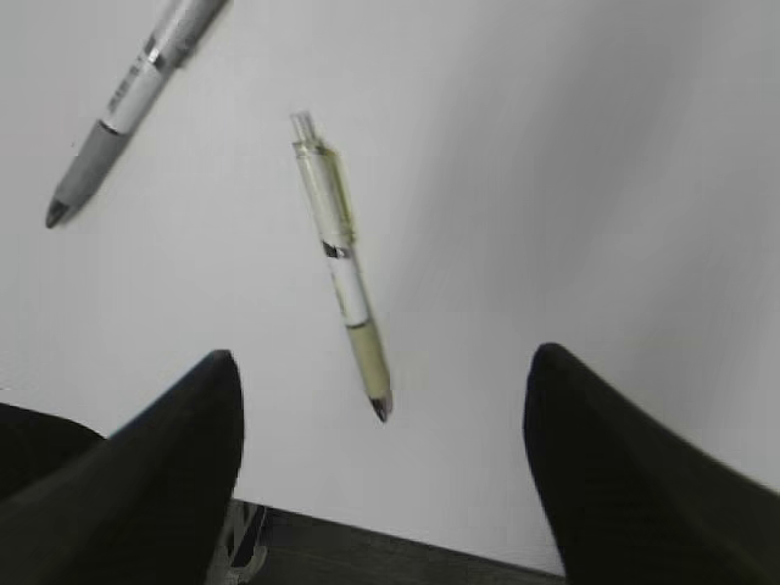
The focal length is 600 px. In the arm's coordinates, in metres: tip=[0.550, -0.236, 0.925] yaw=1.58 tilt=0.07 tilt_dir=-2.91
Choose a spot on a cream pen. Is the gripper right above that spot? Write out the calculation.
Cream pen: pixel (341, 262)
Where the gripper would land: (385, 211)
Error right in the image ≈ -0.018 m
Error up in the image ≈ -0.021 m
Image right, in the arm's axes = (cos(yaw), sin(yaw)) = (cos(1.58), sin(1.58)) = (-0.009, 1.000)
Image up, in the arm's axes = (-sin(yaw), cos(yaw)) = (-1.000, -0.009)
Move = error right · image right + error up · image up = -0.018 · (-0.009, 1.000) + (-0.021) · (-1.000, -0.009) = (0.021, -0.018) m
Goal = tip + move = (0.550, -0.236) + (0.021, -0.018) = (0.571, -0.254) m
Length of the move = √(0.021² + (-0.018)²) = 0.028 m
Lined up (within 0.02 m)? 0.028 ≥ 0.02, so no
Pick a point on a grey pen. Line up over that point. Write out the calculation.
Grey pen: pixel (128, 104)
Where the gripper would land: (385, 211)
Error right in the image ≈ -0.099 m
Error up in the image ≈ 0.045 m
Image right, in the arm's axes = (cos(yaw), sin(yaw)) = (cos(1.58), sin(1.58)) = (-0.009, 1.000)
Image up, in the arm's axes = (-sin(yaw), cos(yaw)) = (-1.000, -0.009)
Move = error right · image right + error up · image up = -0.099 · (-0.009, 1.000) + 0.045 · (-1.000, -0.009) = (-0.044, -0.099) m
Goal = tip + move = (0.550, -0.236) + (-0.044, -0.099) = (0.506, -0.335) m
Length of the move = √((-0.044)² + (-0.099)²) = 0.108 m
Lined up already (within 0.02 m)? 0.108 ≥ 0.02, so no
